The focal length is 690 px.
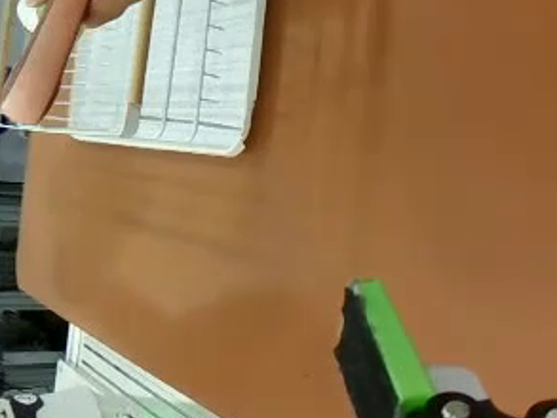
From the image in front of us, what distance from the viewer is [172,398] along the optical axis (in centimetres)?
90.7

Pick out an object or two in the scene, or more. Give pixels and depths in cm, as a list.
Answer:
- table (504, 86): 47.9 cm

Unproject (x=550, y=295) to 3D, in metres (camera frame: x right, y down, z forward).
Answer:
(0.185, 0.061, 0.443)

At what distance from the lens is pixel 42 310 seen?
99.73 inches

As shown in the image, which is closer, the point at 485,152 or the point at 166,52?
the point at 485,152

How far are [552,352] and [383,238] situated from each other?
0.175 metres

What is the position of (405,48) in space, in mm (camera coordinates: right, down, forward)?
(107, -128, 549)

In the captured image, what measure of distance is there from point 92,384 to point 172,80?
0.546 m

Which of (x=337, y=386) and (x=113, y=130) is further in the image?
(x=113, y=130)

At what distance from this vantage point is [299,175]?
63.9cm

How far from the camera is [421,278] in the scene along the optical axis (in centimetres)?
52.7

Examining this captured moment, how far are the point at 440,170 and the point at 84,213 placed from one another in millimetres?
606

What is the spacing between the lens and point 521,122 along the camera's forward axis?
466 mm

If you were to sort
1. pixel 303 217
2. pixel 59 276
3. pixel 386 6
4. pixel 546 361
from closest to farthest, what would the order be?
pixel 546 361
pixel 386 6
pixel 303 217
pixel 59 276

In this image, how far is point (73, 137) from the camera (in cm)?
100.2

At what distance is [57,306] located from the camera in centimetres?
101.2

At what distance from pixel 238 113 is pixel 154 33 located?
0.224 m

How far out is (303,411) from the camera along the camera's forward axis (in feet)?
2.007
